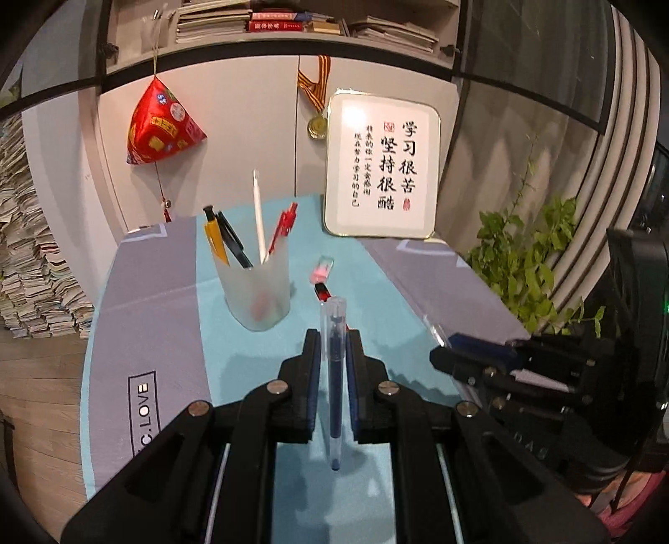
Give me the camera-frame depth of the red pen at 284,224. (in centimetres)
22 centimetres
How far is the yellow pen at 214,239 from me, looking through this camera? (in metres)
0.21 metres
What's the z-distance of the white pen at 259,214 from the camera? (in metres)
0.25 metres
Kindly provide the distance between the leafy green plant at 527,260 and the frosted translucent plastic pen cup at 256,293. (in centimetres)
66 centimetres
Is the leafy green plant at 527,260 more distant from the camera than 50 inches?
no
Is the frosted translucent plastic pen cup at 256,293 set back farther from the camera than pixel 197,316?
no
